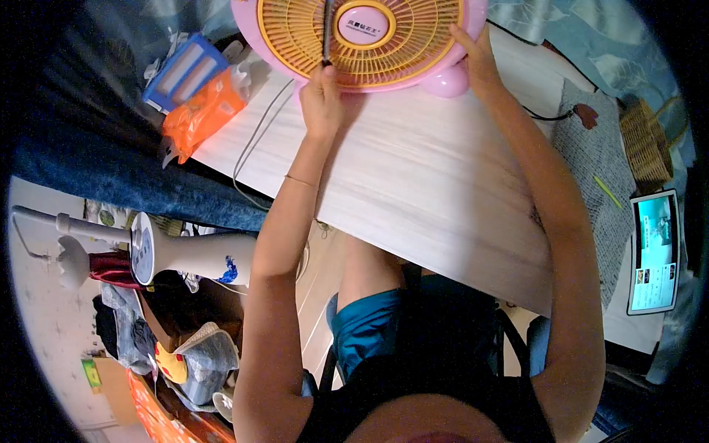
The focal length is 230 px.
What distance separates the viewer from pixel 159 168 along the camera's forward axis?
461 mm

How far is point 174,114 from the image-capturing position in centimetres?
40.0

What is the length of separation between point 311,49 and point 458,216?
1.017 ft

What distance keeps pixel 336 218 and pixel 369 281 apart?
0.883ft

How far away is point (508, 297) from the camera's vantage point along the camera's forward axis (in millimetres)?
254

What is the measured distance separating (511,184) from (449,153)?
0.105m

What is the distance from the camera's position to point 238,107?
1.377 feet

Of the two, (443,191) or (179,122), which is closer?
(443,191)

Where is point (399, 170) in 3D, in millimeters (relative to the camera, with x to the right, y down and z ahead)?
(62, -70, 323)

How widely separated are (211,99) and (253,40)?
0.748 ft

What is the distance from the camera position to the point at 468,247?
0.277 m

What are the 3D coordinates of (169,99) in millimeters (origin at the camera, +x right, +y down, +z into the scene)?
(-517, -330, 397)

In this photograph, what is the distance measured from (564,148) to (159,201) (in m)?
0.984

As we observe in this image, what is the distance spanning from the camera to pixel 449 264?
0.279 metres

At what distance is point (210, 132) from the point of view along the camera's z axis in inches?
16.79

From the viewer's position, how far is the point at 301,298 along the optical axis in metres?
1.200

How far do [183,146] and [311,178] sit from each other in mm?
391

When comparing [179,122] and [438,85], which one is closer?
[438,85]

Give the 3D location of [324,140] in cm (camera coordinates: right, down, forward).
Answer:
(-4.5, -11.0, 30.4)

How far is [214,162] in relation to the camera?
1.549 ft
